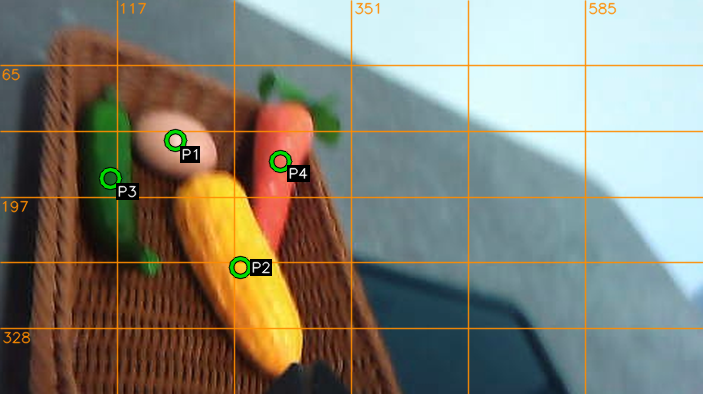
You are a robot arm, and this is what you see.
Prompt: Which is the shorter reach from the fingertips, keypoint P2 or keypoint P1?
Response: Keypoint P2 is nearer.

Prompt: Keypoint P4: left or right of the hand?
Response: Left!

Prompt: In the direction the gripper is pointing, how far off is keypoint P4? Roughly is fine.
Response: 13 inches.

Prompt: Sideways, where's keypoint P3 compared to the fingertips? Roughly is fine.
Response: 5 inches to the left or so.

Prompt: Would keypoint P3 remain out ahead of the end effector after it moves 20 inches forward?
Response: No

